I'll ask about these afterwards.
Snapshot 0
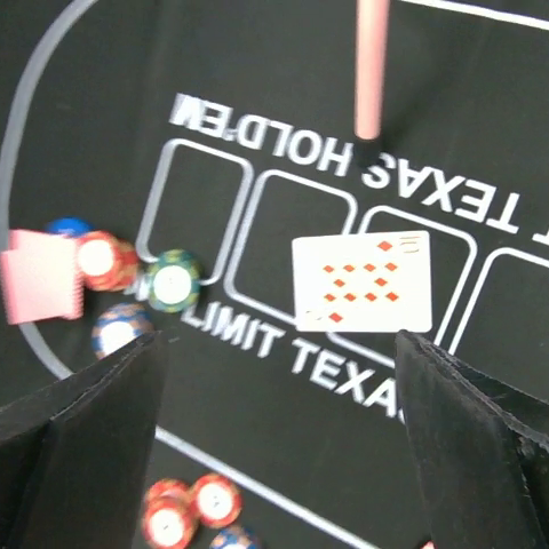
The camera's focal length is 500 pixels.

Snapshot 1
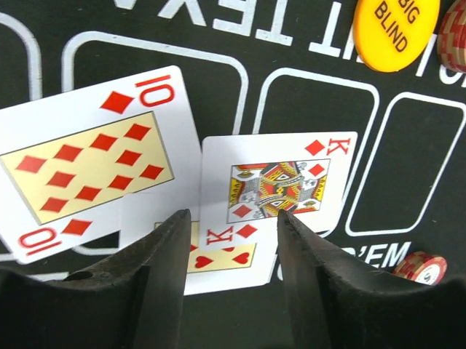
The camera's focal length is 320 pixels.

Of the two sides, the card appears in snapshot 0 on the right.
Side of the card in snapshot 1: left.
